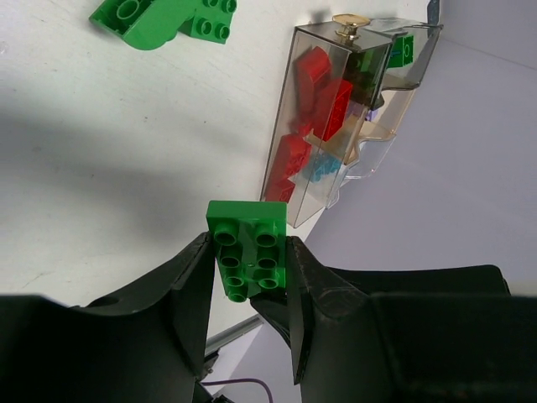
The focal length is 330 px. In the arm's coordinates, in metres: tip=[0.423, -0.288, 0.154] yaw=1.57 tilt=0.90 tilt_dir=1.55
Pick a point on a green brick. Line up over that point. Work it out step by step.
Green brick: at (247, 230)
Going straight down, the gripper lands at: (250, 241)
Error right in the image ~ -0.004 m
Error up in the image ~ 0.017 m
Image right, in the arm's axes = (cos(yaw), sin(yaw)) = (cos(1.57), sin(1.57)) = (0.001, 1.000)
Image up, in the arm's axes = (-sin(yaw), cos(yaw)) = (-1.000, 0.001)
Move = error right * image right + error up * image up = -0.004 * (0.001, 1.000) + 0.017 * (-1.000, 0.001) = (-0.017, -0.004) m
Goal = tip + move = (0.423, -0.288) + (-0.017, -0.004) = (0.406, -0.292) m
Distance to move = sqrt((-0.017)**2 + (-0.004)**2) = 0.017 m
Lined up before moving (within 0.02 m)? 0.017 < 0.02, so yes
